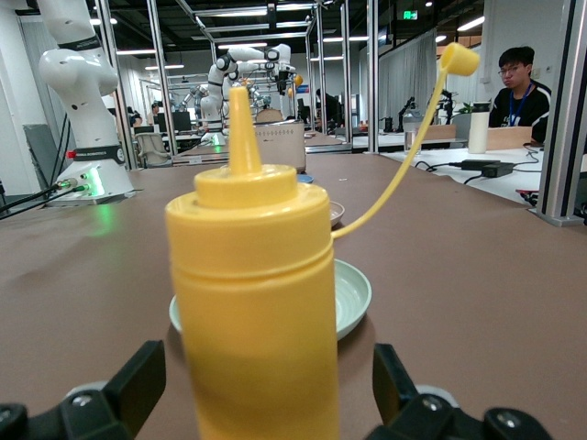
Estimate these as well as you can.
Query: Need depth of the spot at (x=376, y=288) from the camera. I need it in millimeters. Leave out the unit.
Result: 409
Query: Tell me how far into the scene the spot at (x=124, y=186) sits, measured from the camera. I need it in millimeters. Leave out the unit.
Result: 1053
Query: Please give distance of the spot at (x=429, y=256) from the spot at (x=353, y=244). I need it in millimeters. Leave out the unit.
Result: 114
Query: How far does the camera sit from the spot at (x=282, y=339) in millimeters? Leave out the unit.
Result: 123
